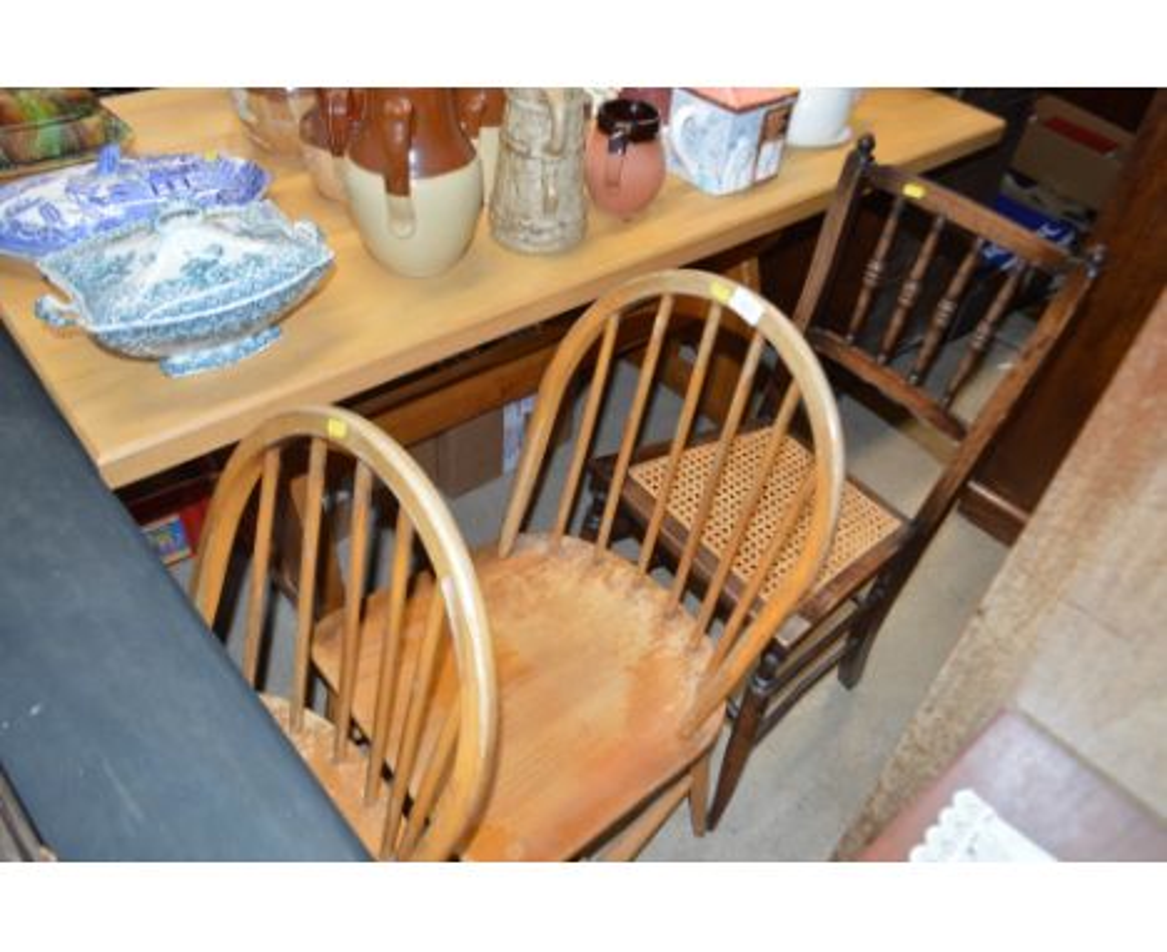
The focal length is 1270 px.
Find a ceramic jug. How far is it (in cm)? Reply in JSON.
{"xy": [412, 180], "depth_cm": 134.4}
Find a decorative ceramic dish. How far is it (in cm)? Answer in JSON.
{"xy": [188, 285], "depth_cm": 129.7}
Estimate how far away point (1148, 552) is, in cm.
90.6
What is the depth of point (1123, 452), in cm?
90.5
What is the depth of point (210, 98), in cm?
169.8
